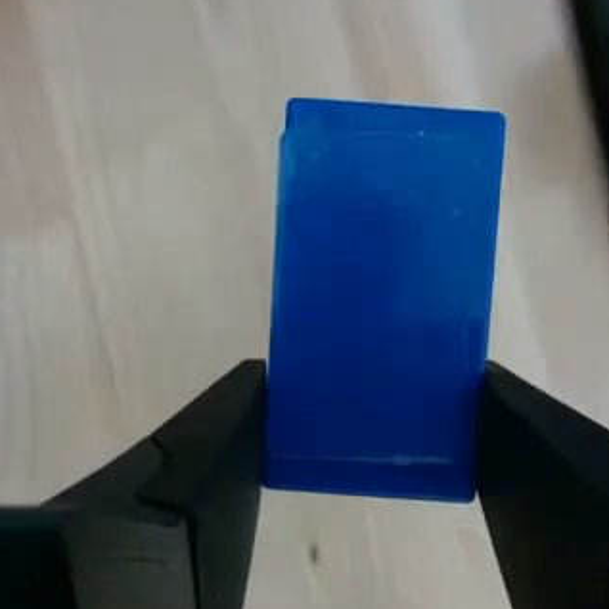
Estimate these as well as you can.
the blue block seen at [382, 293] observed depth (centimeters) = 10
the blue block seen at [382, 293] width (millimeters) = 34
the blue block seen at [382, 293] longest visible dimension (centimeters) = 6
